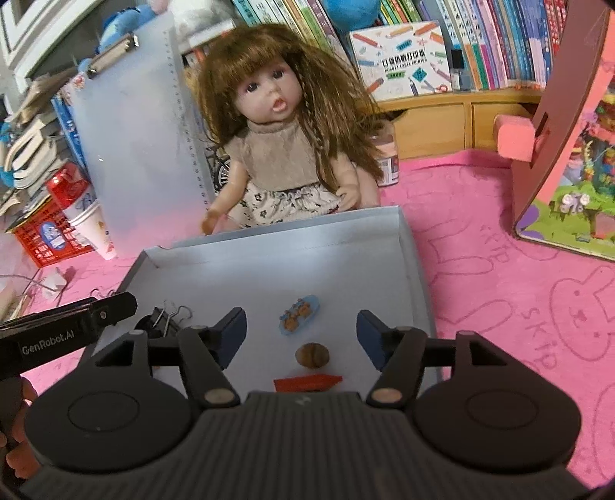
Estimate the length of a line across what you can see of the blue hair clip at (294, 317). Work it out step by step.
Real size: about 3.9 cm
Opposite edges: (281, 330), (316, 297)
Apparent size = sqrt((316 - 281)^2 + (330 - 297)^2) = 48 px
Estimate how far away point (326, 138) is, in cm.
27.5
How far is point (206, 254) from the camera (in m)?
0.30
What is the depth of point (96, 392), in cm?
4.7
